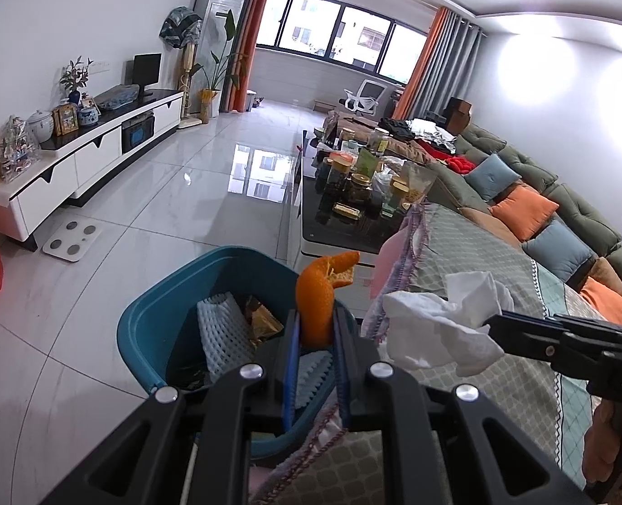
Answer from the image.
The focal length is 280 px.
(1) Depth reading at the teal plastic bin at (149, 326) (meters)?
Solution: 0.244 metres
(2) Depth reading at the brown wrapper at (262, 321) (meters)?
Solution: 0.332 metres
(3) Depth reading at the cloth-covered table at (465, 245) (meters)?
Solution: 0.357 metres
(4) Depth reading at the curled orange peel at (319, 297) (meters)?
Solution: 0.123 metres
(5) Depth reading at the surface at (457, 129) (meters)?
Solution: 2.818 metres
(6) Depth reading at the surface at (522, 392) (meters)?
Solution: 0.174 metres
